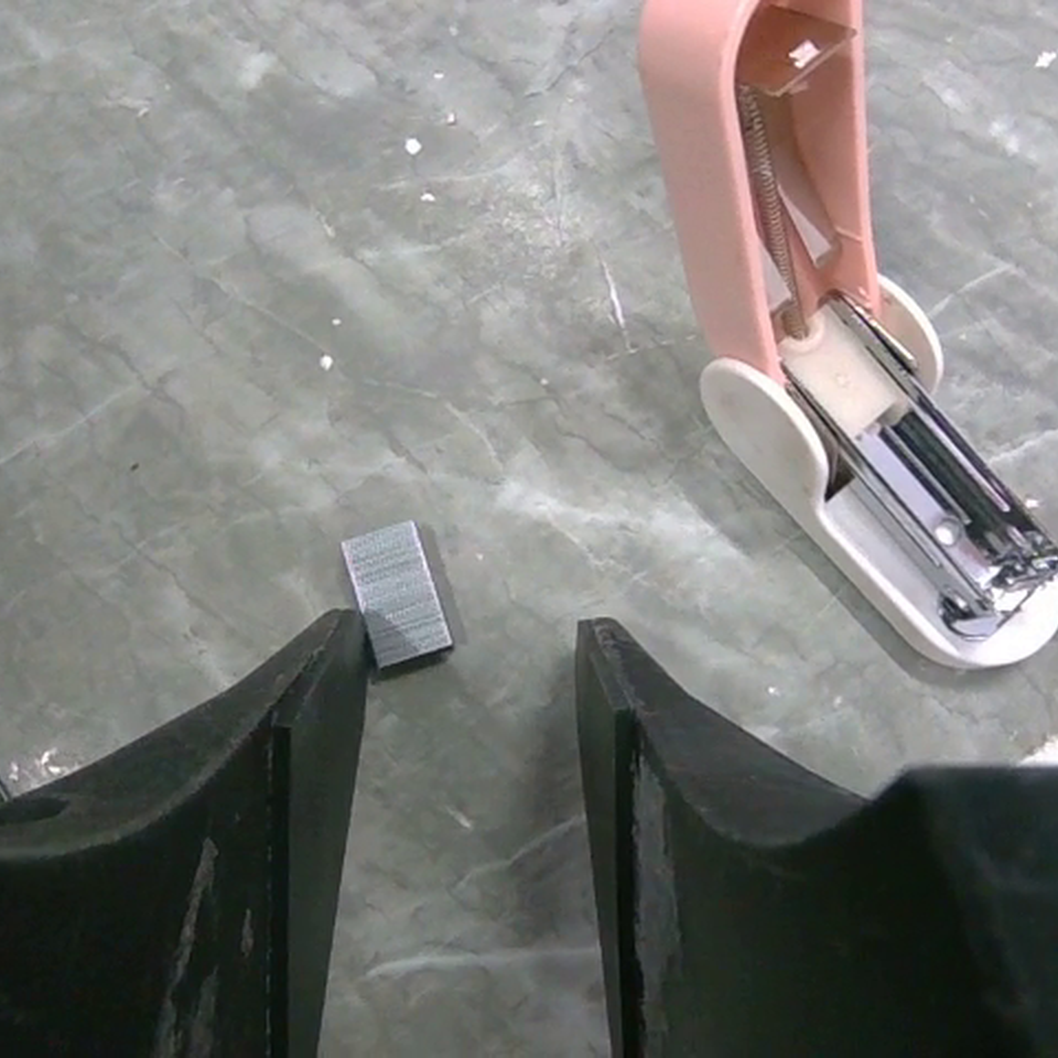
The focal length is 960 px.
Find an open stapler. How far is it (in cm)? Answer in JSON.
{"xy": [878, 472], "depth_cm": 14.3}
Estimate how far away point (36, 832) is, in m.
0.066
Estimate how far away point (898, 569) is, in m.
0.149
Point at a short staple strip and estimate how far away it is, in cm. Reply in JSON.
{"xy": [400, 598], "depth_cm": 15.6}
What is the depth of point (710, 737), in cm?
9.4
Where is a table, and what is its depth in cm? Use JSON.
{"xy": [106, 289], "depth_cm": 16.8}
